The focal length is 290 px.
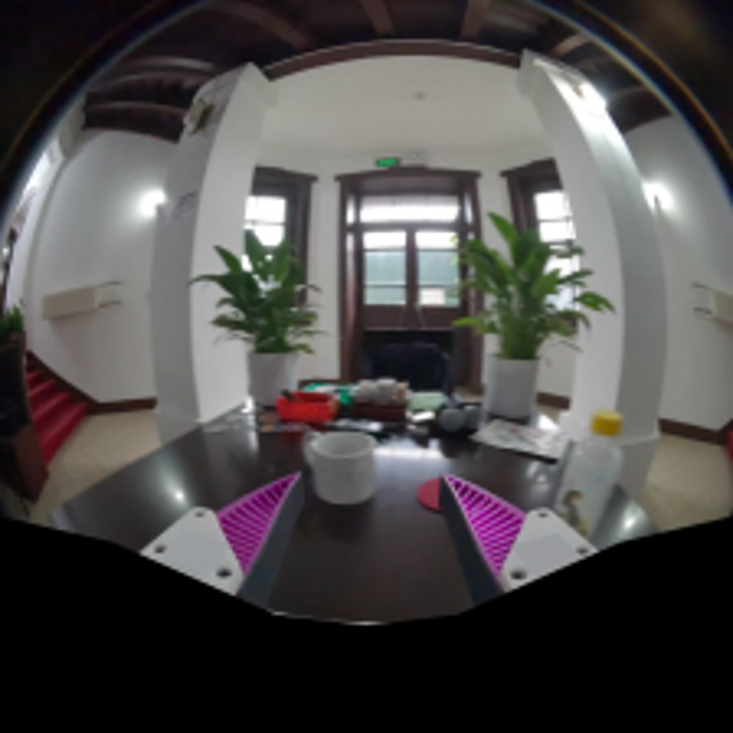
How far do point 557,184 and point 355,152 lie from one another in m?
2.701

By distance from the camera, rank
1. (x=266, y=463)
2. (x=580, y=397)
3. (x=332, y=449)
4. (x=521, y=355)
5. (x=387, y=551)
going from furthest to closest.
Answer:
1. (x=580, y=397)
2. (x=521, y=355)
3. (x=266, y=463)
4. (x=332, y=449)
5. (x=387, y=551)

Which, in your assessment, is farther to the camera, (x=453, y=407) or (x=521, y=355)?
(x=521, y=355)

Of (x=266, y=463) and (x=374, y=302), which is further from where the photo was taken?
(x=374, y=302)

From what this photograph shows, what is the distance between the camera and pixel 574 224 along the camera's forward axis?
1.108m

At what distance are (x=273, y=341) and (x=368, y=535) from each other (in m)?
0.647

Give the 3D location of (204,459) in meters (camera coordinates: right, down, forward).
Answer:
(-0.310, 0.180, 0.460)

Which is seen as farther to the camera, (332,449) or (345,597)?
(332,449)

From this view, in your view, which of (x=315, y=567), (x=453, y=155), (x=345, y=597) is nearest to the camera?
(x=345, y=597)

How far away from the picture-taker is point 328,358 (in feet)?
12.405

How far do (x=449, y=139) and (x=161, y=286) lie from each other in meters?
3.534

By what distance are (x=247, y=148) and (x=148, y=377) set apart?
9.463 feet

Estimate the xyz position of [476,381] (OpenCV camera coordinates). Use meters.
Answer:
(1.405, 0.203, 3.526)

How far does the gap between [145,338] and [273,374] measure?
10.310 feet

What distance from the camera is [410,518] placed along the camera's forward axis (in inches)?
13.12

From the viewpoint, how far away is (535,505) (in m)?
0.319

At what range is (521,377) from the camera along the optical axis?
2.169 ft

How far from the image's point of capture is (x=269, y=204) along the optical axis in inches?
129.31

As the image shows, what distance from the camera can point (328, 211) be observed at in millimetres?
3421

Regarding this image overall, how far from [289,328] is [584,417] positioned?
1.478 metres

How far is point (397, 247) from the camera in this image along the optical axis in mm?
3681

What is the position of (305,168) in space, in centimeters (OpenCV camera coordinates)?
(-85.4, -273.4, 321.8)

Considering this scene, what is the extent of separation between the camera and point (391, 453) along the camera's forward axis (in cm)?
52.8
